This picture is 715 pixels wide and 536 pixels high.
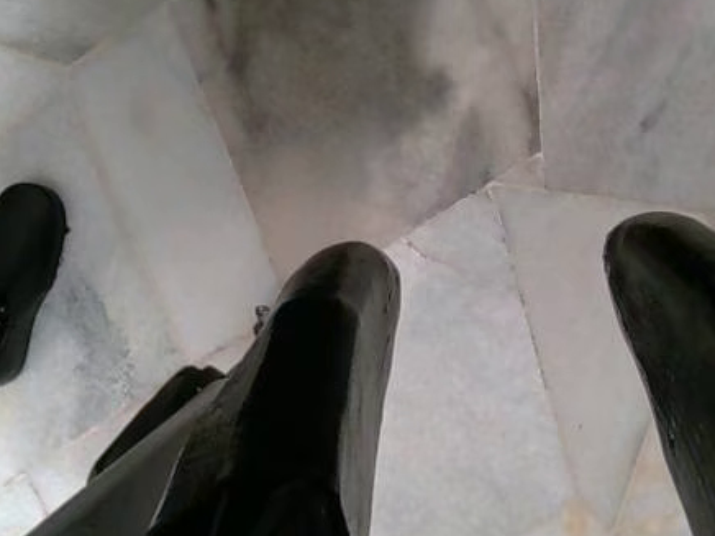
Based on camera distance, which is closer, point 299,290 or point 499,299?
point 299,290

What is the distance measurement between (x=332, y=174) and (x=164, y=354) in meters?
0.235

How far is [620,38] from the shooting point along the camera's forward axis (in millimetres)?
649

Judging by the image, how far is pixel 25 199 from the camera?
0.621 m

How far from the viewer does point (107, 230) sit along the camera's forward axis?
64.3 cm

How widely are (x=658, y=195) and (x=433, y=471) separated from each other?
35.9 cm

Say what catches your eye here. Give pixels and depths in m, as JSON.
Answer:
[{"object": "marble floor", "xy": [417, 86], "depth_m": 0.646}]

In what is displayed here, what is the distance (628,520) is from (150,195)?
0.579 metres

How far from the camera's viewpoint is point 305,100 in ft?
2.111

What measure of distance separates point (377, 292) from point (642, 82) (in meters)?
0.652

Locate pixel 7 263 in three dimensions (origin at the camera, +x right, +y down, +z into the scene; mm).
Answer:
(-308, -4, 608)

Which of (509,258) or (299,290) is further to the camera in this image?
(509,258)

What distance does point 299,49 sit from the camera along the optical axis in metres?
0.641

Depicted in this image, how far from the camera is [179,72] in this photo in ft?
2.096

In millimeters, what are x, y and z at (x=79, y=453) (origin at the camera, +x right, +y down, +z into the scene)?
(-263, 176, 654)

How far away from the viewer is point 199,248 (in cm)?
64.6

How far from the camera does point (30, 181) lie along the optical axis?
2.098 ft
